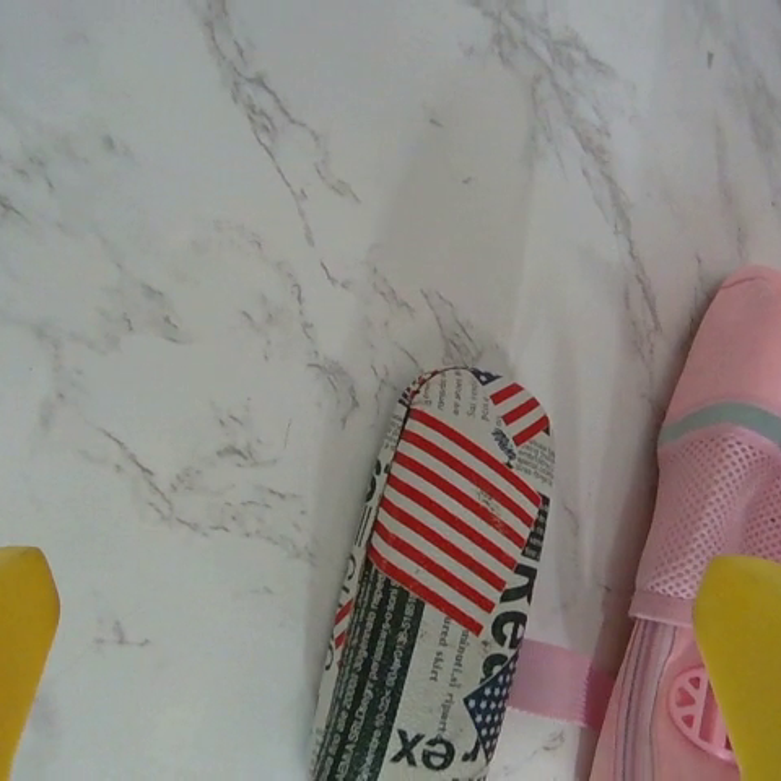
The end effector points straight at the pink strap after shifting 3.0 inches right and 6.4 inches down.
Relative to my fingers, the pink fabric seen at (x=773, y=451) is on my right.
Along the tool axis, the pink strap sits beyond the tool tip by 4.0 inches.
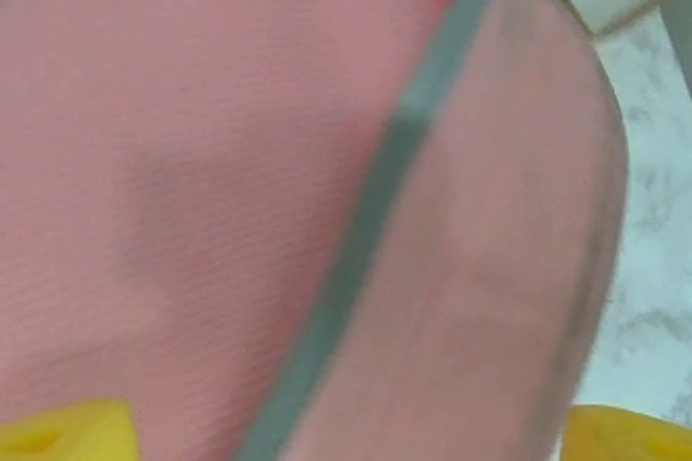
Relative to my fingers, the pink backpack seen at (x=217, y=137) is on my left.
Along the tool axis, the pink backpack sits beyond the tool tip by 3.5 inches.
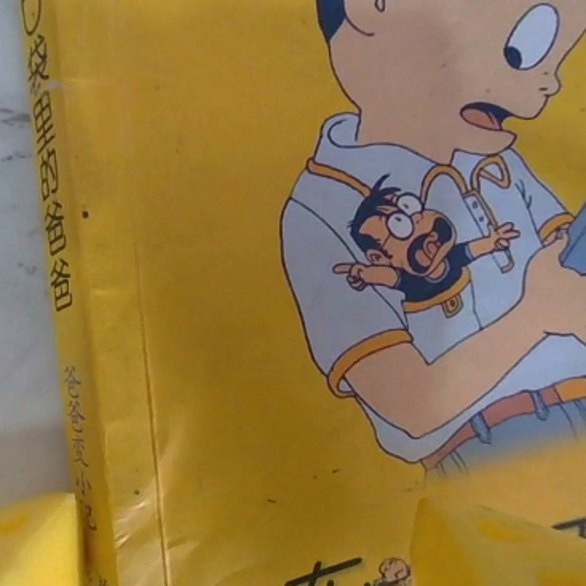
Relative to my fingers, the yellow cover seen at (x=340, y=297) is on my right.
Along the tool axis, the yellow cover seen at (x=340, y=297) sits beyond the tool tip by 1.2 inches.
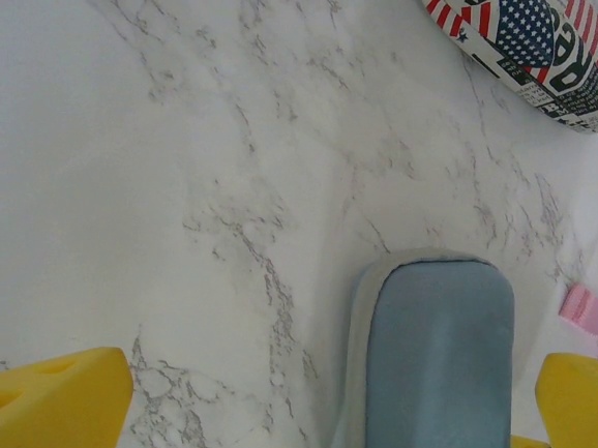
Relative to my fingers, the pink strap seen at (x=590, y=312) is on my right.
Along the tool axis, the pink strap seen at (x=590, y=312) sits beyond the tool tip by 5.5 inches.
